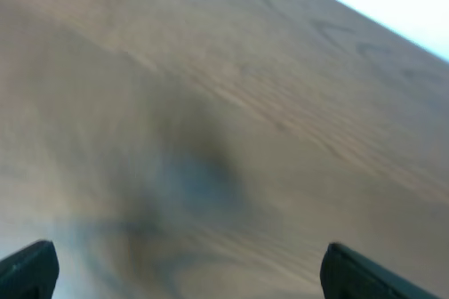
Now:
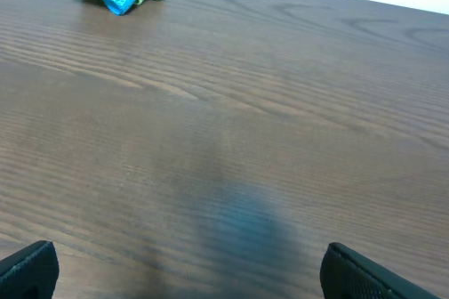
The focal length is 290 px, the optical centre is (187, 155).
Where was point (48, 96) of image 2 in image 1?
[37, 45]
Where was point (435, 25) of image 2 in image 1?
[386, 45]
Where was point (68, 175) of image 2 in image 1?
[48, 122]
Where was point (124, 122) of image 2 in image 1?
[100, 84]
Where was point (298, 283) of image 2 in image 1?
[199, 229]
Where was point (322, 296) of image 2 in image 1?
[211, 240]
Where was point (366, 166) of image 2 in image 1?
[276, 158]
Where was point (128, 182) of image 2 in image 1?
[95, 137]
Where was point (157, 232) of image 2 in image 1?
[111, 179]
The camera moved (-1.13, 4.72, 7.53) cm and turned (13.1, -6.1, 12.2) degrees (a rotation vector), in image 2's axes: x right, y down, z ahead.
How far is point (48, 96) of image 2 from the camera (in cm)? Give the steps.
In image 1: (37, 45)
Lens distortion: small
With the camera's turn undone = (37, 45) rotated by (-13.1, 6.1, -12.2) degrees = (69, 146)
Disparity in y = 146 − 96 = 50 px
Pixels from centre = 146 − 155 = -9 px
Depth = (focal length × move down − pixels from centre × move ahead) ÷ disparity = (290 × 4.72 − (-9) × 7.53) ÷ 50 = (1368.8 − (-67.77)) ÷ 50 = 1436.57 ÷ 50 = 28.7 cm
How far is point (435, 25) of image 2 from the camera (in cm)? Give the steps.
In image 1: (386, 45)
Lens distortion: small
With the camera's turn undone = (386, 45) rotated by (-13.1, 6.1, -12.2) degrees = (395, 68)
Disparity in y = 68 − 25 = 43 px
Pixels from centre = 68 − 155 = -87 px
Depth = (focal length × move down − pixels from centre × move ahead) ÷ disparity = (290 × 4.72 − (-87) × 7.53) ÷ 43 = (1368.8 − (-655.11)) ÷ 43 = 2023.91 ÷ 43 = 47.1 cm
